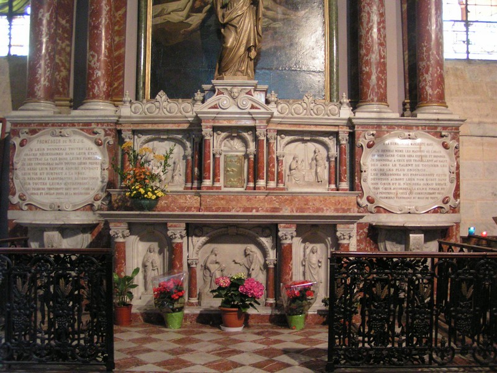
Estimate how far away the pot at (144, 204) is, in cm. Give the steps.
Opposite edges: (130, 204), (156, 205)
Actual size ≈ 24.7 cm
Size in pixels = √((156 − 130)² + (205 − 204)²) = 26 px
Focal length ≈ 550 px
Depth = focal length × actual size ÷ size in pixels = 550 × 24.7 ÷ 26 = 522.5 cm
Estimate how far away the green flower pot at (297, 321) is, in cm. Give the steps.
Opposite edges: (286, 318), (305, 318)
Actual size ≈ 16.4 cm
Size in pixels = 305 − 286 = 19 px
Depth = focal length × actual size ÷ size in pixels = 550 × 16.4 ÷ 19 = 474.7 cm
